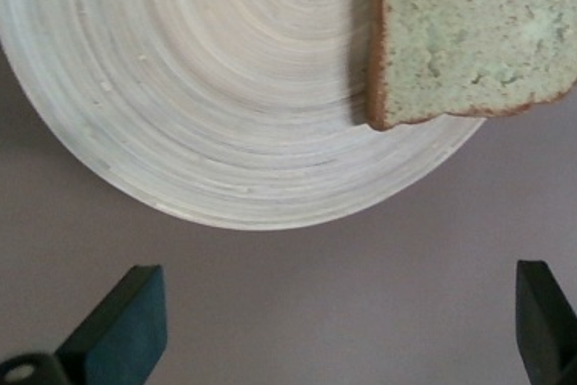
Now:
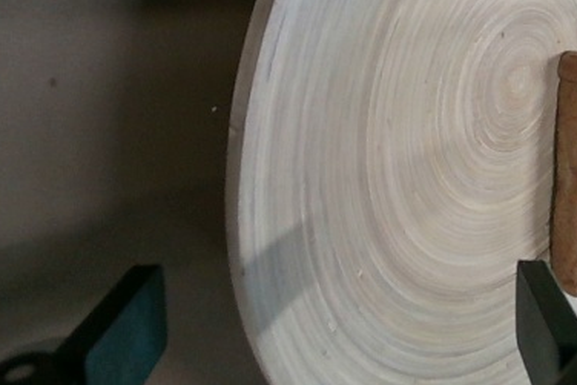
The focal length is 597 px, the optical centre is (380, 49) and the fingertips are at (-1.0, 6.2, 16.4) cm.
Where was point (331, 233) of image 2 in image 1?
[106, 15]
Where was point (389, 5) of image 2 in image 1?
out of view
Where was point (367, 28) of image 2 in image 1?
out of view
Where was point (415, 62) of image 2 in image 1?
out of view
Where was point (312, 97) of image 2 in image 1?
out of view
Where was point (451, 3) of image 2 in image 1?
out of view
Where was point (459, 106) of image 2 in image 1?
out of view
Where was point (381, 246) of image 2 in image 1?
[168, 43]
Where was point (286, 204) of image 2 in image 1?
out of view
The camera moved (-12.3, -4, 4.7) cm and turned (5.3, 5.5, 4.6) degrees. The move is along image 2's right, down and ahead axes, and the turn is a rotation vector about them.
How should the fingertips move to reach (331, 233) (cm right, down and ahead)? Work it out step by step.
In image 1: (106, 15)
Lens distortion: small
Without the rotation = (106, 15) rotated by (-5.3, -5.5, -4.6) degrees = (33, 96)
Disparity in x = 33 − 331 = -298 px
Pixels from centre = 33 − 380 = -347 px
Depth = (focal length × move right − pixels from centre × move ahead) / disparity = (597 × (-12.3) − (-347) × 4.7) / (-298) = (-7343.1 − (-1630.9)) / (-298) = -5712.2 / (-298) = 19.2 cm
Right of the camera = (x − centre x) × depth / focal length = (331 − 380) × 19.2 / 597 = -1.6 cm
Down from the camera = (y − centre y) × depth / focal length = (233 − 49) × 19.2 / 597 = 5.9 cm
From the fingertips = (right, down, depth) − fingertips = (-1.6, 5.9, 19.2) − (-1.0, 6.2, 16.4) = (-0.6, -0.3, 2.8) cm
Would closing now pinch that exact spot? no
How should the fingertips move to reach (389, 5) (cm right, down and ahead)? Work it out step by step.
In image 1: out of view, so can't triangulate
Depth ≈ 19.0 cm
Right of the camera = (x − centre x) × depth / focal length = (389 − 380) × 19.0 / 597 = 0.3 cm
Down from the camera = (y − centre y) × depth / focal length = (5 − 49) × 19.0 / 597 = -1.4 cm
From the fingertips = (right, down, depth) − fingertips = (0.3, -1.4, 19.0) − (-1.0, 6.2, 16.4) = (1.3, -7.6, 2.6) cm
Would closing now pinch that exact spot? no
